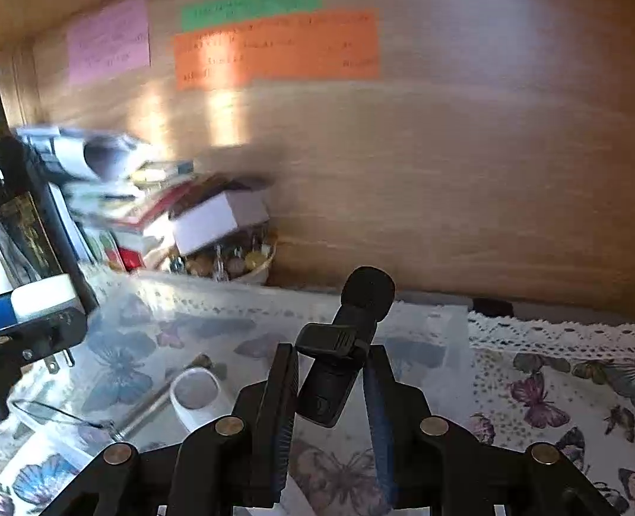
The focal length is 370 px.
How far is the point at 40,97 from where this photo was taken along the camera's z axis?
378mm

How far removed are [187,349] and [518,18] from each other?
0.394 metres

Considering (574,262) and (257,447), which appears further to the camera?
(574,262)

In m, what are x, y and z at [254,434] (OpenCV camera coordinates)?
(-0.014, 0.039, 0.075)

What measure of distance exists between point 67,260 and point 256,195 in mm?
204

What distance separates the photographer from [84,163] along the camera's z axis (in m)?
0.265

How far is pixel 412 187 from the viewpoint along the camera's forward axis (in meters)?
0.324

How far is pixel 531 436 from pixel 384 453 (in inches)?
8.03

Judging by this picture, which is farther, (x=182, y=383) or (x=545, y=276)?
(x=545, y=276)

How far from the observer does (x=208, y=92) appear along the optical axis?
0.329 metres

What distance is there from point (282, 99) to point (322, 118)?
0.042 metres

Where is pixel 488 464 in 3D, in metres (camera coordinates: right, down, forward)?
(0.036, 0.043, 0.062)

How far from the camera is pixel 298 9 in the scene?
26.4 centimetres

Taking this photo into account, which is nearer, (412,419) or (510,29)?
(412,419)

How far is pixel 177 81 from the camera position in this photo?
329mm

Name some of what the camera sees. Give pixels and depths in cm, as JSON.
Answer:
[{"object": "small black clip-on microphone", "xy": [336, 350], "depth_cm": 13.1}]

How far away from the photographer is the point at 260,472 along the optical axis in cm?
6.5

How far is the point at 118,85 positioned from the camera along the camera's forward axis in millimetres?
346
